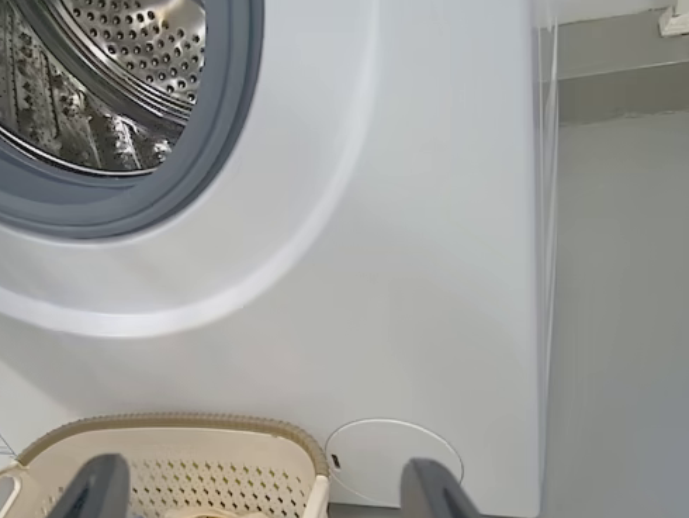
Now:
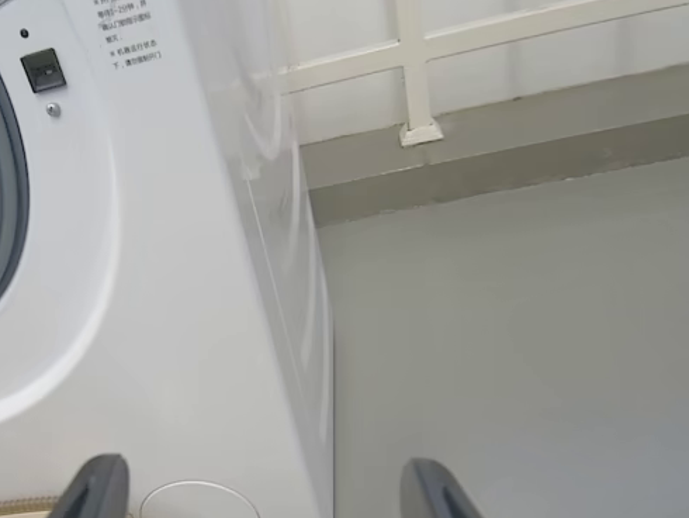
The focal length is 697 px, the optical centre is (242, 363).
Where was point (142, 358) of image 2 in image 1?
[367, 271]
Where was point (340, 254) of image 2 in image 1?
[572, 162]
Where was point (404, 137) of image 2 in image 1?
[665, 24]
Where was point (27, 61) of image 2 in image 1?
out of view
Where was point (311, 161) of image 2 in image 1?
[539, 52]
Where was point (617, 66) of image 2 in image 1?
out of view
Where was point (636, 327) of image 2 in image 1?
out of view
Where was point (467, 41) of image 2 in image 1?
out of view
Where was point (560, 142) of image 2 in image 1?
out of view
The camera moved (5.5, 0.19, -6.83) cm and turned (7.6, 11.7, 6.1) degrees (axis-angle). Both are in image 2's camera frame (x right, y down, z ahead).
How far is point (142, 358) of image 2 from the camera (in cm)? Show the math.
Match in image 1: (367, 271)
Lens distortion: small
Without the rotation = (367, 271) rotated by (-7.6, -11.7, -6.1) degrees = (218, 360)
Parallax in x = 218 - 142 = 76 px
Pixels from centre = 218 - 242 = -24 px
Depth = (focal length × move right - pixels from centre × move ahead) / parallax = (697 × 5.5 - (-24) × (-6.83)) / 76 = (3833.5 - 163.92) / 76 = 3669.58 / 76 = 48.3 cm
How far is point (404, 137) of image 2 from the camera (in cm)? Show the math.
Match in image 1: (665, 24)
Lens distortion: too large to triangulate
Depth ≈ 116.8 cm
